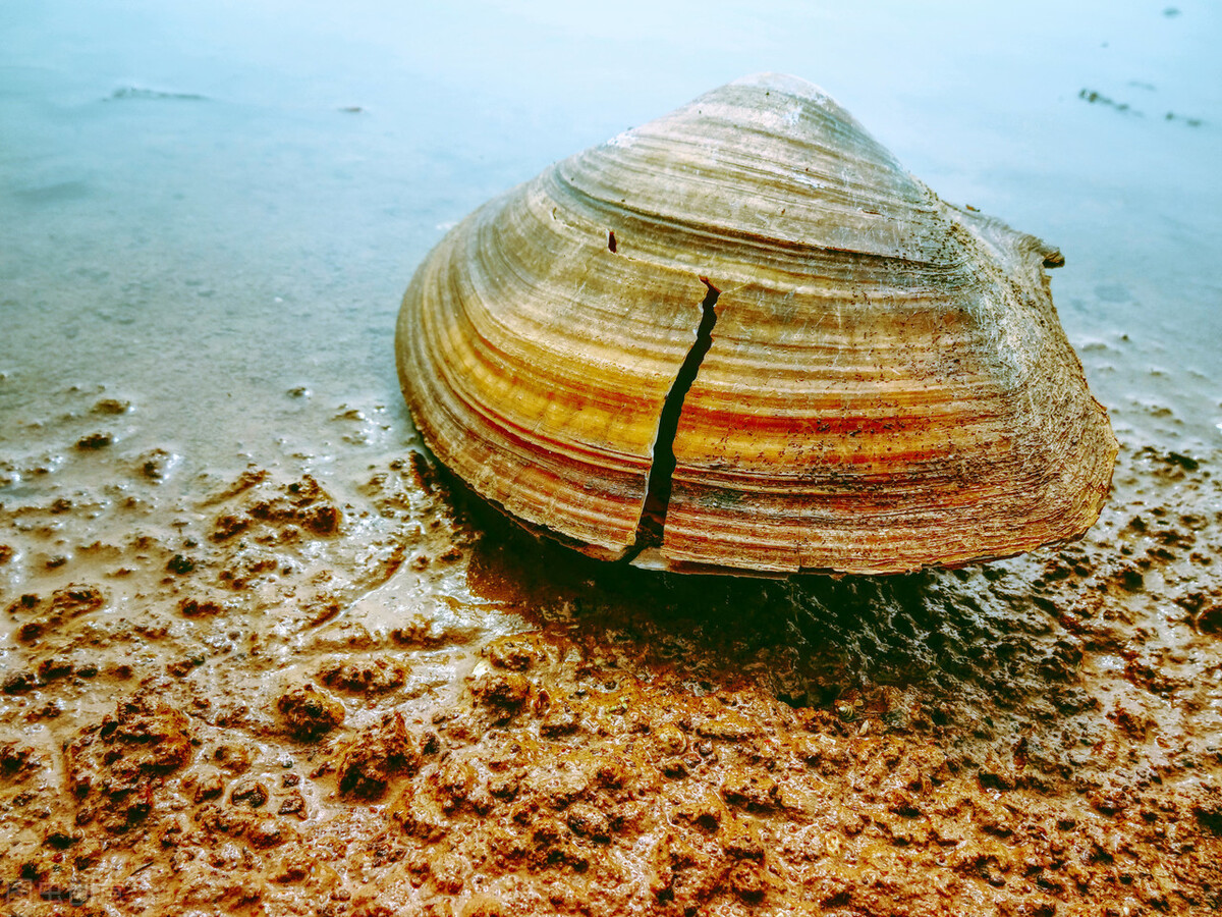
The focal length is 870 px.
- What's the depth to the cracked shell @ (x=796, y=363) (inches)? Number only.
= 6.2
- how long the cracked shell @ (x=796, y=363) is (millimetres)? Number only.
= 133
